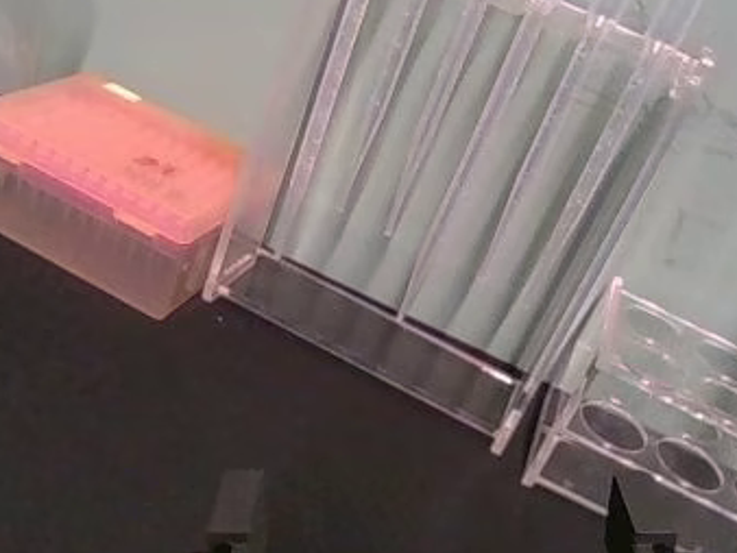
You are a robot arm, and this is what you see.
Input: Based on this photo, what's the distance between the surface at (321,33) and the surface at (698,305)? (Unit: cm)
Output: approx. 21.8 cm
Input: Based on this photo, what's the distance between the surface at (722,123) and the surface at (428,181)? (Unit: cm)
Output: approx. 13.5 cm
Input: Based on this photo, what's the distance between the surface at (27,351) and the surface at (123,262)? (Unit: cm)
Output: approx. 5.6 cm
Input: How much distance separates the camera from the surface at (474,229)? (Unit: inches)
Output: approx. 16.2 in
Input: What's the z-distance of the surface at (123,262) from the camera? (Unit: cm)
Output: approx. 37.0 cm
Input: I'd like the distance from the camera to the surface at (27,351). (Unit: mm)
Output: approx. 336 mm
